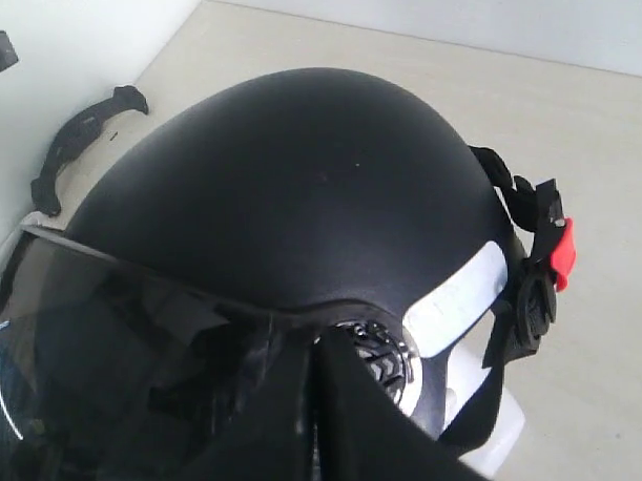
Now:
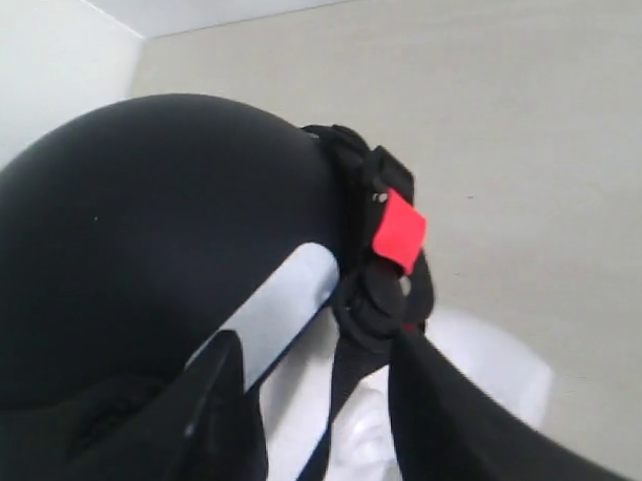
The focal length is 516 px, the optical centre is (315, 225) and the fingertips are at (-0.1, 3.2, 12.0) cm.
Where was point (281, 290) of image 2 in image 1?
[475, 273]
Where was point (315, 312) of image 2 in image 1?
[493, 300]
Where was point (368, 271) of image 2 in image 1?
[545, 280]
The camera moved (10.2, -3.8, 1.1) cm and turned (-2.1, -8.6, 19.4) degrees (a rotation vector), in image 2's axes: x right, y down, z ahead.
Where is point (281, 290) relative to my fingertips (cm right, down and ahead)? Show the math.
Match in image 1: (475, 273)
Lens distortion: small
With the camera's turn undone = (475, 273) rotated by (2.1, 8.6, -19.4) degrees = (567, 184)
Disparity in x = 567 - 281 = 286 px
Pixels from centre = 567 - 315 = 252 px
Depth = (focal length · move right - pixels from centre · move ahead) / disparity = (516 · 10.2 - 252 · 1.1) / 286 = (5263.2 - 277.2) / 286 = 4986 / 286 = 17.4 cm
Right of the camera = (x - centre x) · depth / focal length = (281 - 315) · 17.4 / 516 = -1.1 cm
Down from the camera = (y - centre y) · depth / focal length = (290 - 225) · 17.4 / 516 = 2.2 cm
From the fingertips = (right, down, depth) - fingertips = (-1.1, 2.2, 17.4) - (-0.1, 3.2, 12.0) = (-1.0, -1.0, 5.4) cm
Would the fingertips close on that exact spot? no
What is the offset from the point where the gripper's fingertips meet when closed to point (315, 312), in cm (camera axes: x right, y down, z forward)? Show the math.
Match in image 1: (493, 300)
Lens distortion: small
With the camera's turn undone = (493, 300) rotated by (2.1, 8.6, -19.4) degrees = (596, 205)
Disparity in x = 596 - 315 = 281 px
Pixels from centre = 596 - 315 = 281 px
Depth = (focal length · move right - pixels from centre · move ahead) / disparity = (516 · 10.2 - 281 · 1.1) / 281 = (5263.2 - 309.1) / 281 = 4954.1 / 281 = 17.6 cm
Right of the camera = (x - centre x) · depth / focal length = (315 - 315) · 17.6 / 516 = 0.0 cm
Down from the camera = (y - centre y) · depth / focal length = (312 - 225) · 17.6 / 516 = 3.0 cm
From the fingertips = (right, down, depth) - fingertips = (0.0, 3.0, 17.6) - (-0.1, 3.2, 12.0) = (0.1, -0.2, 5.6) cm
Would the fingertips close on that exact spot? no
